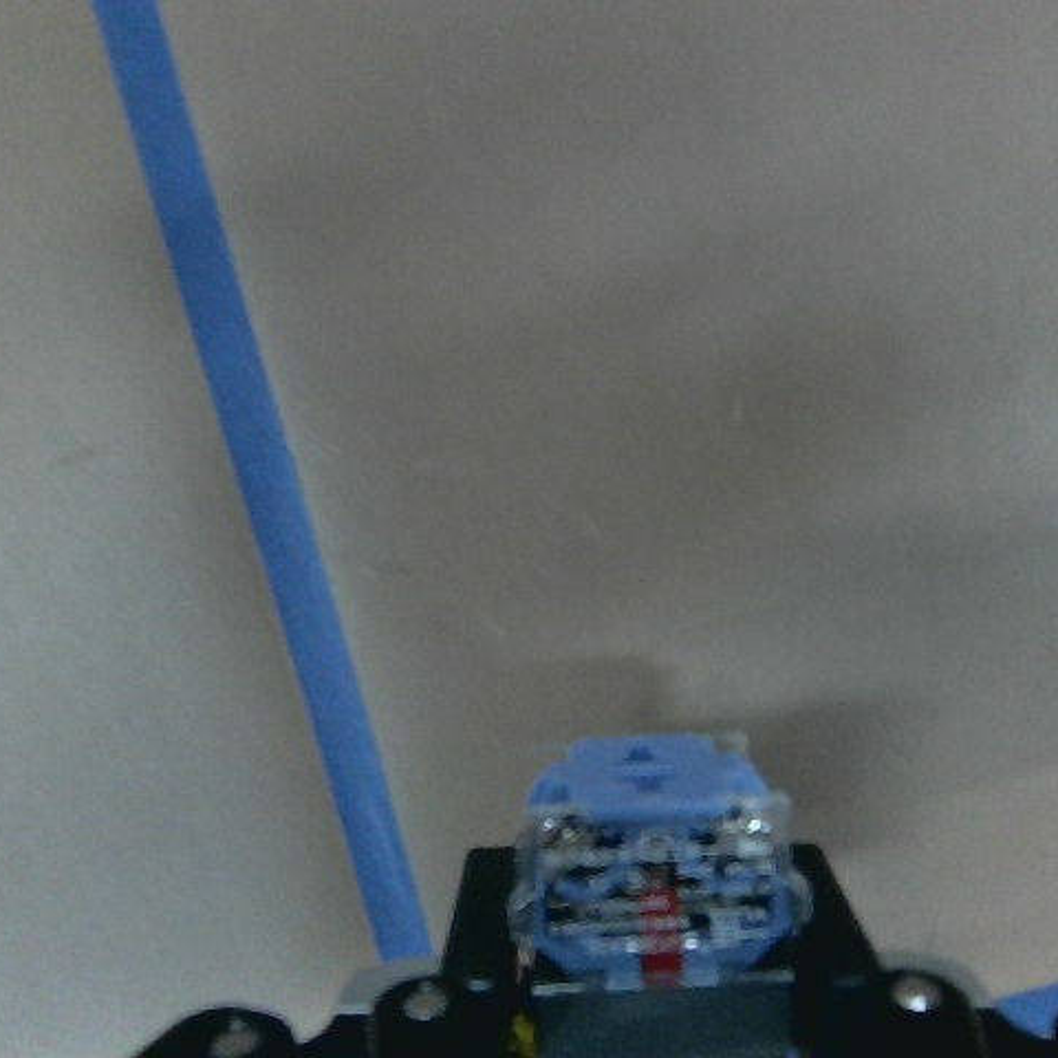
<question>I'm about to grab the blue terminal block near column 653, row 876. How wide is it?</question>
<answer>Approximately 3.7 centimeters.</answer>
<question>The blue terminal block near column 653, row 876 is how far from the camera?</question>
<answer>13.6 centimeters or so.</answer>
